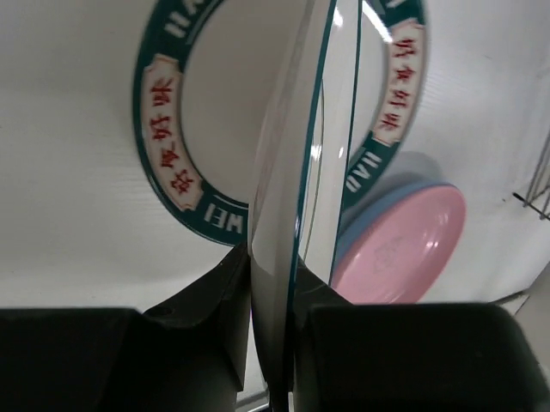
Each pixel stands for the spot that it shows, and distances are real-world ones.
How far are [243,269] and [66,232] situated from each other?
0.437 feet

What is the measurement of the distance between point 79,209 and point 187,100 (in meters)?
0.09

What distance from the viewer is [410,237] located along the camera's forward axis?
376mm

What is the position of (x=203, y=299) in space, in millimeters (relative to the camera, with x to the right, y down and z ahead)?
(-18, 22, 83)

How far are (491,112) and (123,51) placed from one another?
34.7 cm

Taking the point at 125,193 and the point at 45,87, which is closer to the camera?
the point at 45,87

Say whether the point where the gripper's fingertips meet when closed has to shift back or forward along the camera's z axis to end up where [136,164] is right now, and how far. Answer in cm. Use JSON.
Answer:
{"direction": "forward", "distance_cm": 3.8}

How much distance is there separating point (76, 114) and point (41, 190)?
4.4 centimetres

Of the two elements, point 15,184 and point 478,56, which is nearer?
point 15,184

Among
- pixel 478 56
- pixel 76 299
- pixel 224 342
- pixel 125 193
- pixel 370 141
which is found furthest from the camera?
pixel 478 56

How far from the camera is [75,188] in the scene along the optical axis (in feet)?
0.59

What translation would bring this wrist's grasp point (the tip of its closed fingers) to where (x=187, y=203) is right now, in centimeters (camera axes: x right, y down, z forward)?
(-4.8, -2.0, 5.1)

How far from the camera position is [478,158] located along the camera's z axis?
381 mm

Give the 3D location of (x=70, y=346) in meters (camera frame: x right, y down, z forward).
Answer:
(-0.020, 0.013, 0.032)

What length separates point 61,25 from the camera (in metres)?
0.14

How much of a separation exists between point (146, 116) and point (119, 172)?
0.04 m

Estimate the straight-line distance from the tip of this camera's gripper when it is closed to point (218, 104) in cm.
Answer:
9.3

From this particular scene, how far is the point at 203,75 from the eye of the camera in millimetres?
180

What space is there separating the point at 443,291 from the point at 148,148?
55.3cm

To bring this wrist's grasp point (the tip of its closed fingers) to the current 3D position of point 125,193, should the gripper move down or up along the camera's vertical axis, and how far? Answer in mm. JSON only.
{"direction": "up", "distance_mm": 26}

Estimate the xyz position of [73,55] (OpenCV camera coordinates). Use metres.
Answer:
(-0.091, -0.069, 0.148)

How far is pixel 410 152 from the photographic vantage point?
0.31 m

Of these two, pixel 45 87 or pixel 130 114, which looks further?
pixel 130 114

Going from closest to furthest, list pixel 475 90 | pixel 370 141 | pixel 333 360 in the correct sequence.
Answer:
pixel 333 360, pixel 370 141, pixel 475 90

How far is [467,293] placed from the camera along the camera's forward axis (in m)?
0.64

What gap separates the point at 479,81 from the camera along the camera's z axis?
30.5 cm

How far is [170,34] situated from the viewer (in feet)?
0.51
